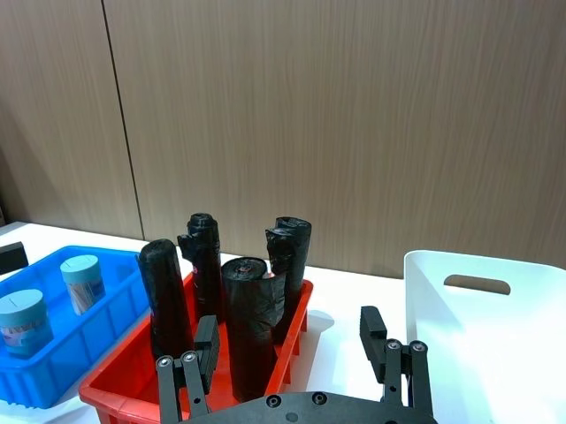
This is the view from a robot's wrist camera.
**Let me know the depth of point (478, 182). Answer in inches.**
20.6 in

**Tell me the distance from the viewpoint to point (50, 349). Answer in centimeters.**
37.1 cm

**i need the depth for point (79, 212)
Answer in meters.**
0.794 m

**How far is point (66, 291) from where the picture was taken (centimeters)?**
57.4 cm

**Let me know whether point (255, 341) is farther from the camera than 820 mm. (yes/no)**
no

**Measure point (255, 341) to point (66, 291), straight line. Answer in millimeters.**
401 mm

